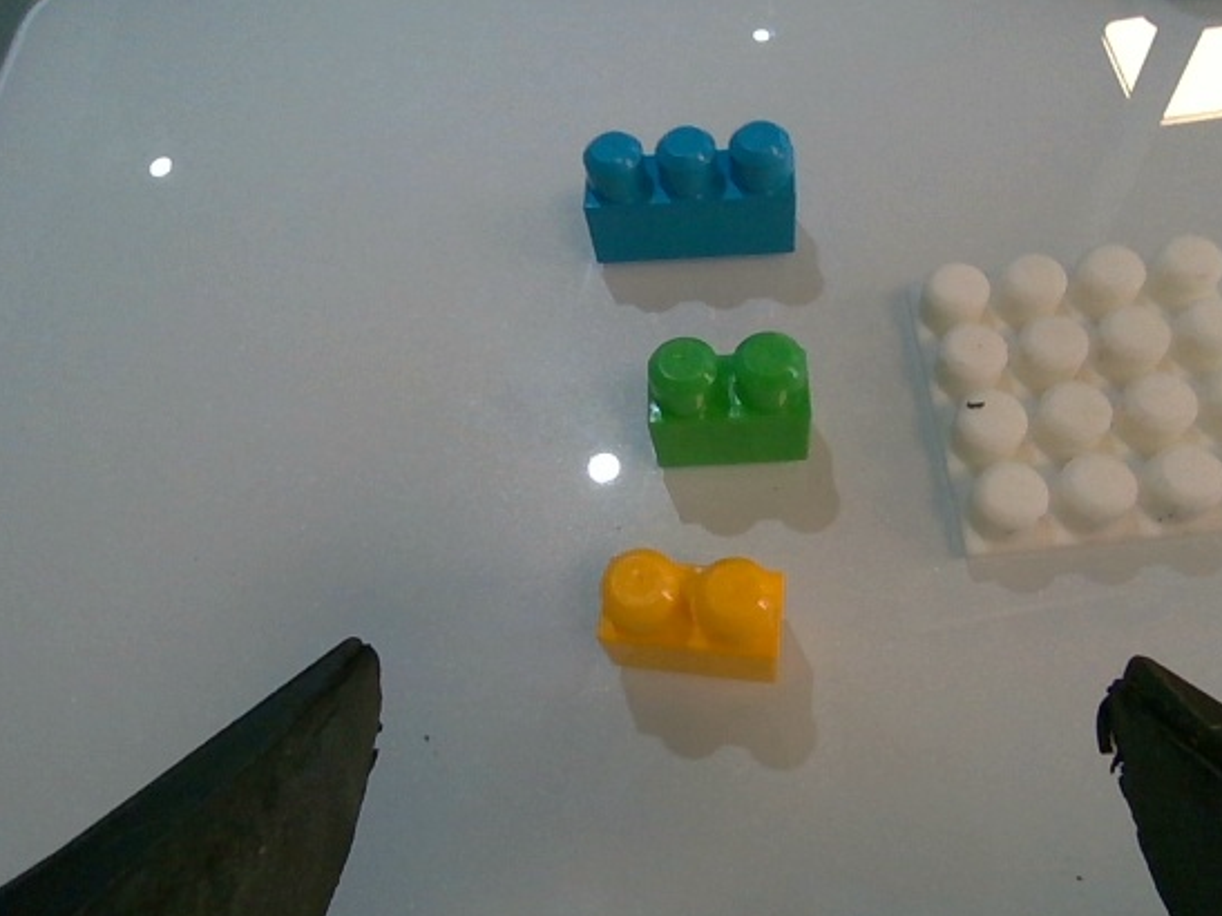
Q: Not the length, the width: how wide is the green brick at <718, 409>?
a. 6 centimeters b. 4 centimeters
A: a
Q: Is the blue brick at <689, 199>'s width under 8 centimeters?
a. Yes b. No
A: a
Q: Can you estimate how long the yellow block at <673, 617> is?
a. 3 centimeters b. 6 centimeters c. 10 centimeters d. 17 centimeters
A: b
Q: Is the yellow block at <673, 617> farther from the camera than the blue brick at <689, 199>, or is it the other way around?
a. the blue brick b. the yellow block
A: a
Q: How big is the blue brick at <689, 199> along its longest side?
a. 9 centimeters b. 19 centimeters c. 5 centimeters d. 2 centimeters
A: a
